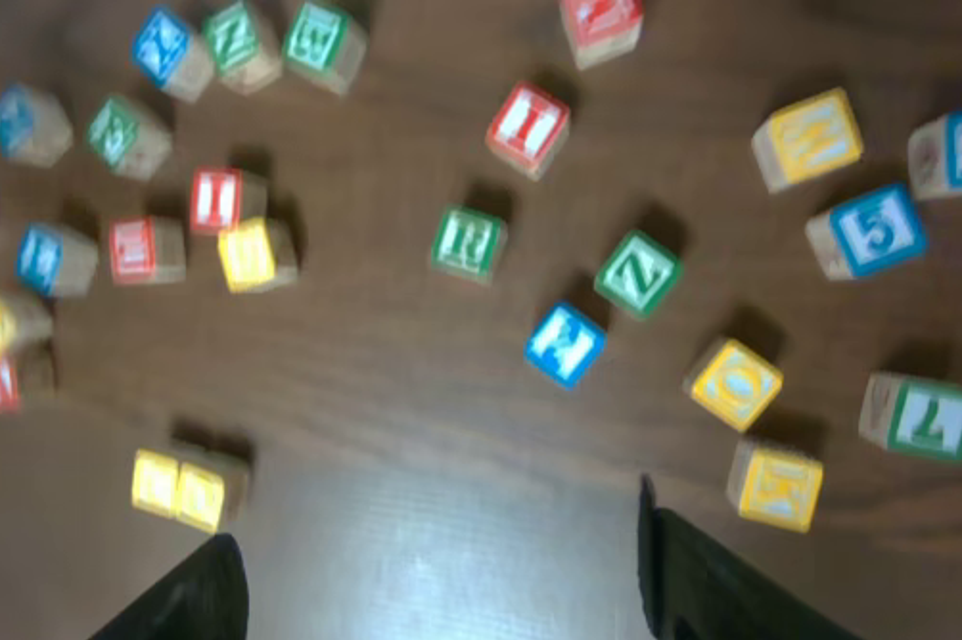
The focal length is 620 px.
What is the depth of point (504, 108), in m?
0.30
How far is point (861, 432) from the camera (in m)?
0.30
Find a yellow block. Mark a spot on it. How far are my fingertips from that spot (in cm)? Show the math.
Where the fingertips would meet: at (423, 570), depth ≈ 9.5 cm
Yellow block: at (734, 386), depth ≈ 28.3 cm
Forward = object depth − fingertip depth = 28.3 − 9.5 = 18.8 cm
Right of the fingertips ≈ 14.2 cm
Down from the fingertips ≈ -1.4 cm
Straight-line distance = √(forward² + right² + down²) = √(18.8² + 14.2² + (-1.4)²) = 23.6 cm
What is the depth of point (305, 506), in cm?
37.9
